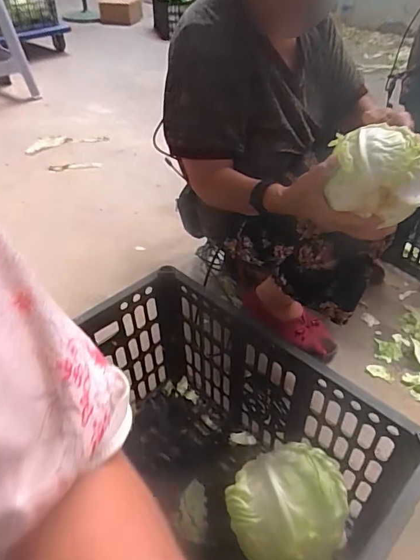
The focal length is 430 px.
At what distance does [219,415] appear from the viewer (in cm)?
79.7

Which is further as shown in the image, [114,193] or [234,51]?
[114,193]

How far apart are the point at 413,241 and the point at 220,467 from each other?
0.81 m

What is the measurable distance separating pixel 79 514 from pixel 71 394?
0.180ft

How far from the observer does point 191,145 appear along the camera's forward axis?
76.2cm

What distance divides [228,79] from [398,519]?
0.70m

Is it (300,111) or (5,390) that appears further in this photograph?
(300,111)

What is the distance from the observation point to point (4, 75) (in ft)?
7.60

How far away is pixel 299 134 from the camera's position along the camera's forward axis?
84.6cm

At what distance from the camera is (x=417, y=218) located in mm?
1117

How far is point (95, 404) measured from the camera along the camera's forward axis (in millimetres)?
214

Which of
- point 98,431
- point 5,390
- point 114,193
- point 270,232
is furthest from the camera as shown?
point 114,193

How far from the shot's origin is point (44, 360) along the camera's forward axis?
0.651 ft

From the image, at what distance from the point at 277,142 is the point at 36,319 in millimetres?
691

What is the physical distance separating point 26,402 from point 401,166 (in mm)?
510

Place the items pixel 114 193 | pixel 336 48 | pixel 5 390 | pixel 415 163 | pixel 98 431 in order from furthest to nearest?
pixel 114 193 > pixel 336 48 > pixel 415 163 > pixel 98 431 > pixel 5 390

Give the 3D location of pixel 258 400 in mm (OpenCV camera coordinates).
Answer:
(77, 191, 676)

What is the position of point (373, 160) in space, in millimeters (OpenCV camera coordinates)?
(210, -153, 545)

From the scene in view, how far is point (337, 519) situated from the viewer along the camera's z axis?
0.54m

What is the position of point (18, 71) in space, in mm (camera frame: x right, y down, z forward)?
(-977, -1064, 2244)

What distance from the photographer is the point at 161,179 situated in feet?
5.25

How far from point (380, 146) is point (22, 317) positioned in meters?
0.50
